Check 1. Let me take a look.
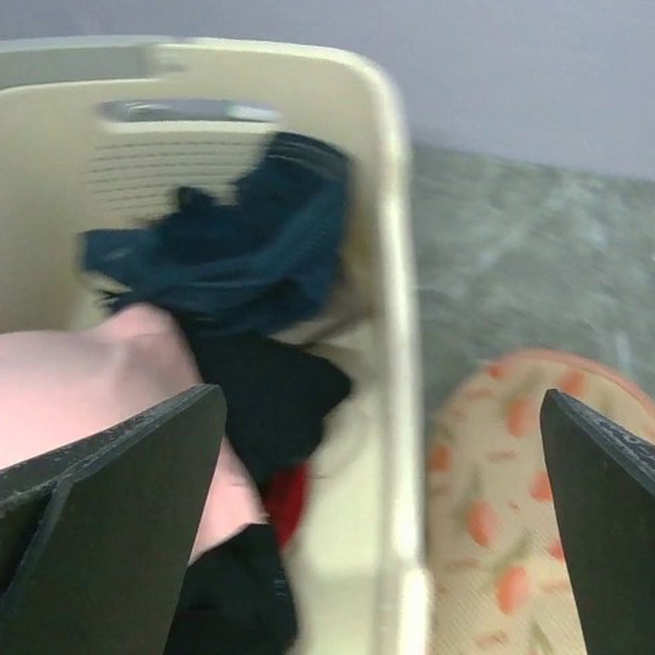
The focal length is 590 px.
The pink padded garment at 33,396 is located 8.1 inches from the end effector's fingertips.
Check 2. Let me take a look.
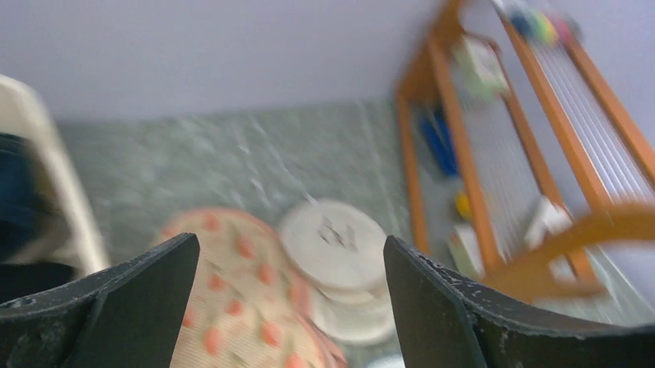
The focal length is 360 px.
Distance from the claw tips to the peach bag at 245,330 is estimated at 12.0 inches.
